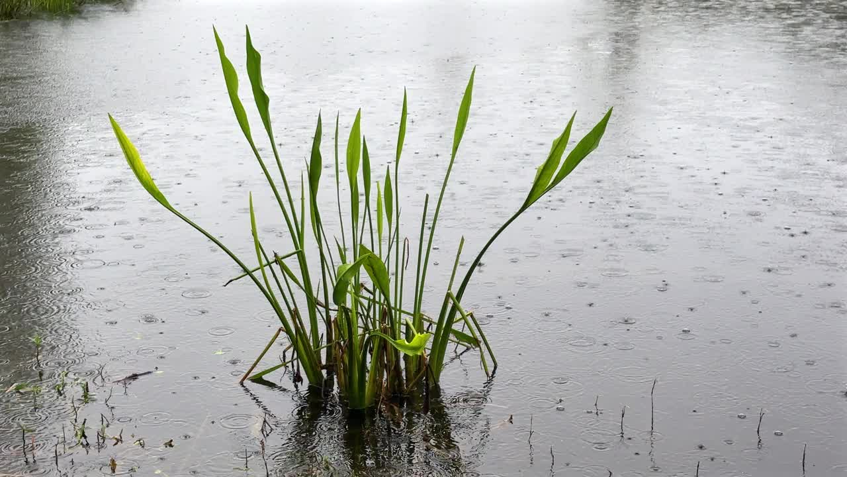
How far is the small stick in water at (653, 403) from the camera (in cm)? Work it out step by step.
Endpoints: (654, 379), (650, 433)
True size: about 16.8 cm
Size in pixels = sqrt((654 - 650)^2 + (433 - 379)^2) = 54 px
Focal length: about 1010 px
Depth = focal length * true size / size in pixels = 1010 * 16.8 / 54 = 314.2 cm
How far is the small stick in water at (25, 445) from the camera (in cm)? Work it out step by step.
Endpoints: (22, 427), (26, 463)
True size: about 10.4 cm
Size in pixels = sqrt((26 - 22)^2 + (463 - 427)^2) = 36 px
Depth = focal length * true size / size in pixels = 1010 * 10.4 / 36 = 291.8 cm
